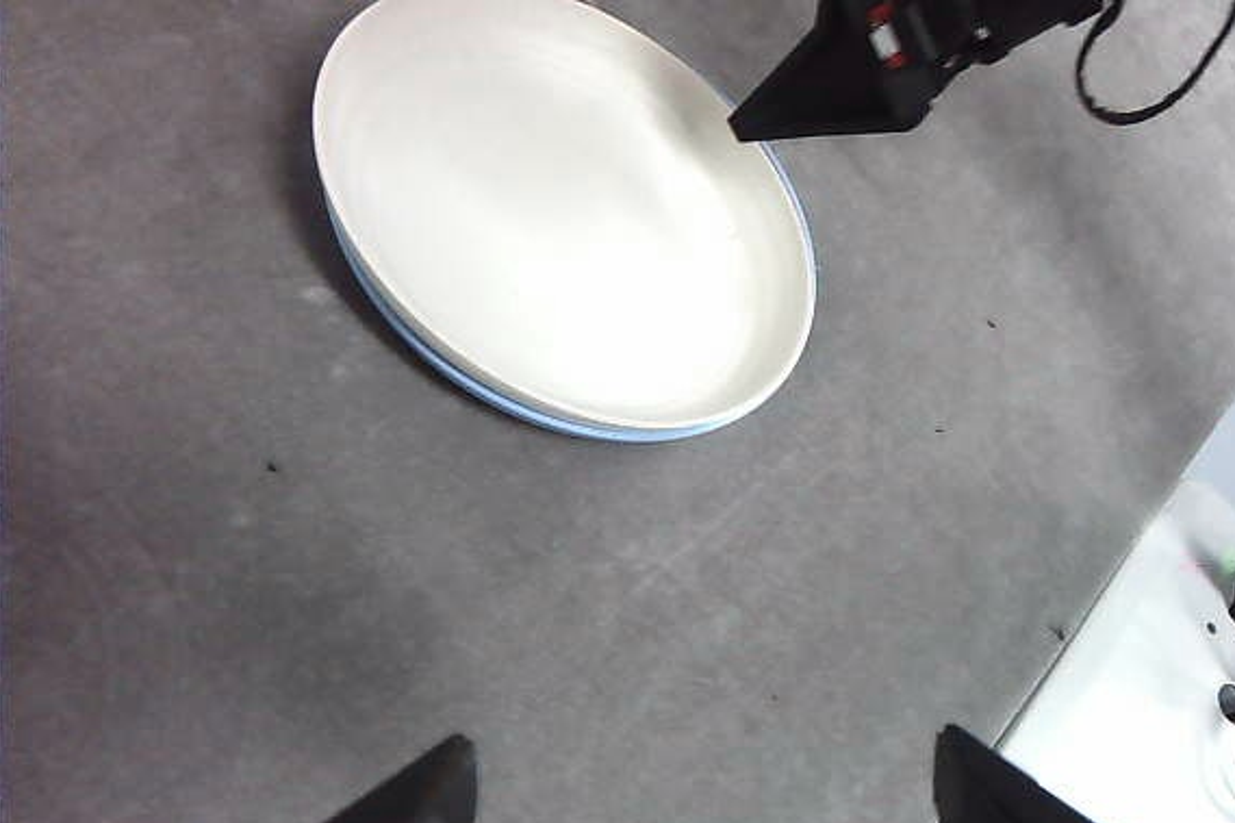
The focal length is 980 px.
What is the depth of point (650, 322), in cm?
40.2
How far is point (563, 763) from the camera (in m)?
0.328
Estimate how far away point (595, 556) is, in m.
0.361
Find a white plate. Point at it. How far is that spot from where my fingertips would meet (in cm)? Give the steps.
Where the fingertips would meet: pixel (716, 759), depth ≈ 12.3 cm
White plate: pixel (545, 194), depth ≈ 40.3 cm
Ahead = object depth − fingertip depth = 40.3 − 12.3 = 28.0 cm
Right of the fingertips ≈ -6.7 cm
Down from the fingertips ≈ -16.4 cm
Total distance = √(ahead² + right² + down²) = √(28.0² + (-6.7)² + (-16.4)²) = 33.1 cm
